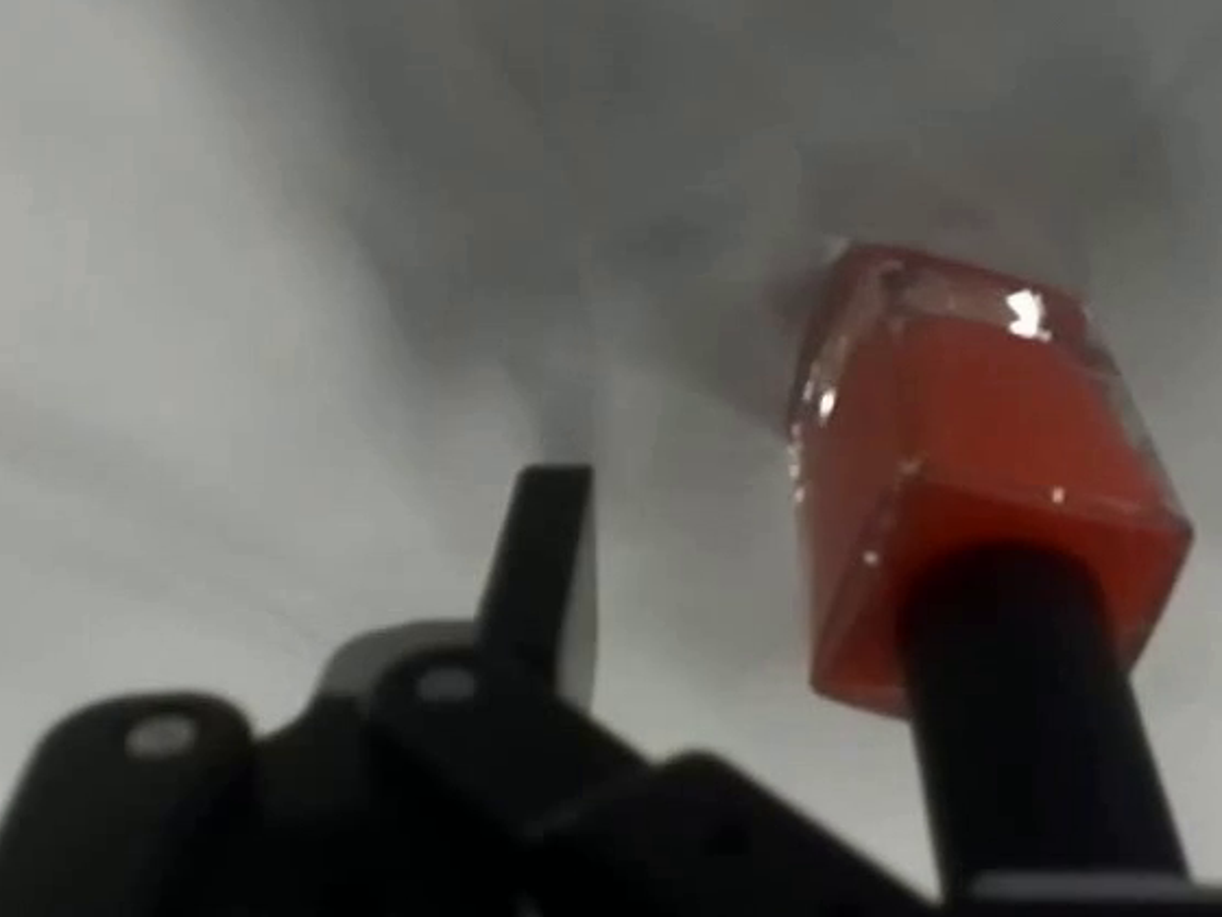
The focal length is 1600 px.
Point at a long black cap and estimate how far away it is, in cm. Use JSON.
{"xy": [1035, 730], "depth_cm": 11.4}
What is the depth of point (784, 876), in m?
0.088
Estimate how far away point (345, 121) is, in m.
0.162
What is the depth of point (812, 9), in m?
0.156
